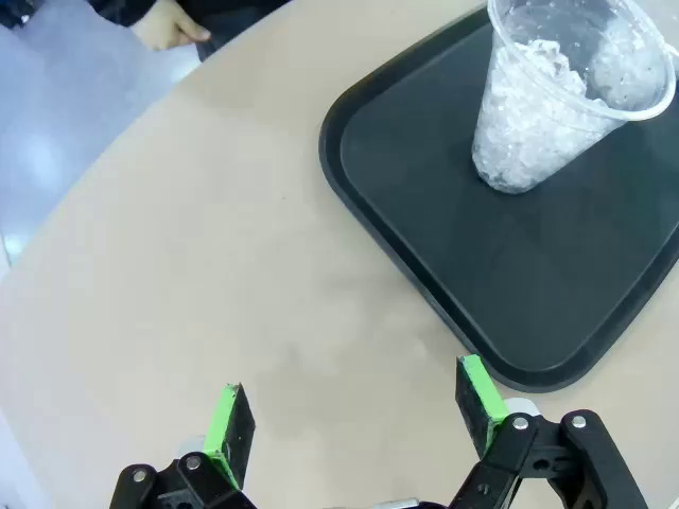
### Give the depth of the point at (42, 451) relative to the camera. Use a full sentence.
The camera sees the point at (42, 451) at a depth of 28.3 centimeters.

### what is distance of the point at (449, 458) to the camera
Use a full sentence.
The distance between the lens and the point at (449, 458) is 25.1 centimeters.

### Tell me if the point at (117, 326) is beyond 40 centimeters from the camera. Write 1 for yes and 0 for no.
0

